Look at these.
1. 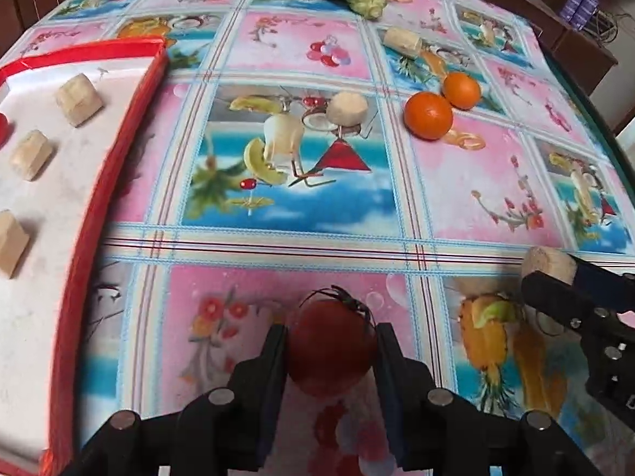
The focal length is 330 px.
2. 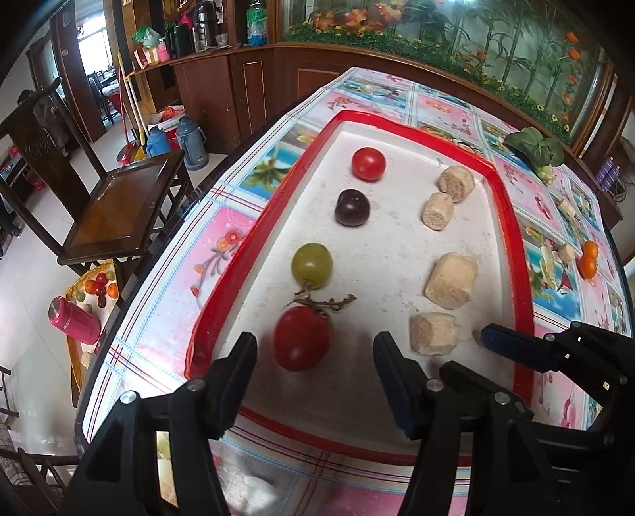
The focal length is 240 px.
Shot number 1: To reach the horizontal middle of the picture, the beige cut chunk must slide right.
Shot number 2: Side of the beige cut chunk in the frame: right.
